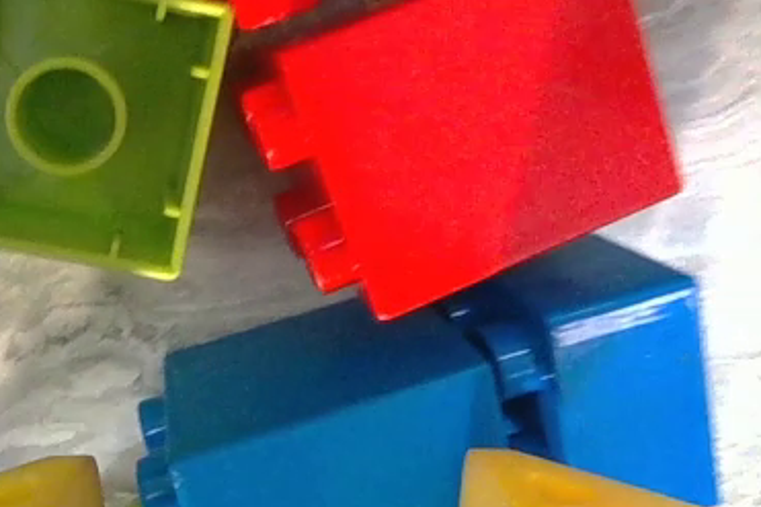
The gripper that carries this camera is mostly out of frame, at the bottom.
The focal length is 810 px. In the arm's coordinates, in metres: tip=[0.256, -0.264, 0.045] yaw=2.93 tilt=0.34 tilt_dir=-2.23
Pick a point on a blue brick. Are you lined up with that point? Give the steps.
Blue brick: pixel (359, 462)
Where the gripper would land: (277, 497)
Error right in the image ≈ 0.009 m
Error up in the image ≈ 0.004 m
Image right, in the arm's axes = (cos(yaw), sin(yaw)) = (cos(2.93), sin(2.93)) = (-0.978, 0.210)
Image up, in the arm's axes = (-sin(yaw), cos(yaw)) = (-0.210, -0.978)
Move = error right * image right + error up * image up = 0.009 * (-0.978, 0.210) + 0.004 * (-0.210, -0.978) = (-0.010, -0.002) m
Goal = tip + move = (0.256, -0.264) + (-0.010, -0.002) = (0.246, -0.266) m
Length of the move = sqrt((-0.010)^2 + (-0.002)^2) = 0.010 m
Lined up (within 0.02 m)? 0.010 < 0.02, so yes
